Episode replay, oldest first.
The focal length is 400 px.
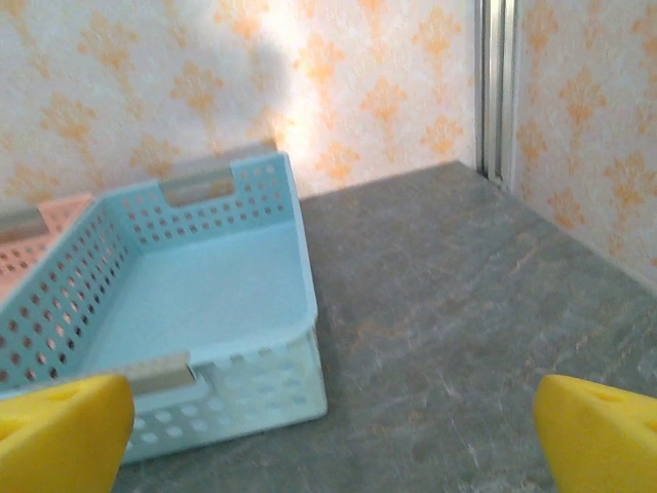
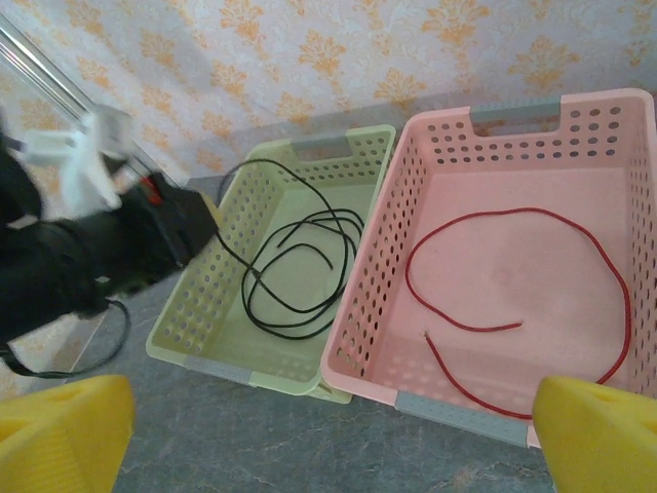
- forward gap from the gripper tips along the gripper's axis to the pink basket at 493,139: 0.35 m.
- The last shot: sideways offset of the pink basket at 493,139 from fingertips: Right 0.16 m.
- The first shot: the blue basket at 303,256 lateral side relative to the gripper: Left.
